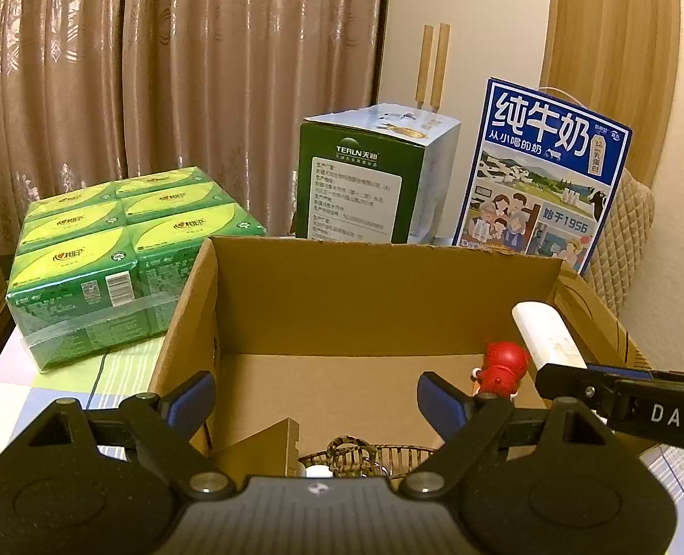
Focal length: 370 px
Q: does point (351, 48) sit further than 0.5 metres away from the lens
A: yep
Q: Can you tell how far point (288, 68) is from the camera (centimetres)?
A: 108 centimetres.
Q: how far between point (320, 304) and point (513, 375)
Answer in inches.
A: Around 8 inches, point to point.
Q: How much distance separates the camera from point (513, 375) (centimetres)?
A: I'd estimate 32 centimetres.
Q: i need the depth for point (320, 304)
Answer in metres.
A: It's about 0.31 metres away.
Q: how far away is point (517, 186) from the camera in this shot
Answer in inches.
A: 19 inches from the camera.
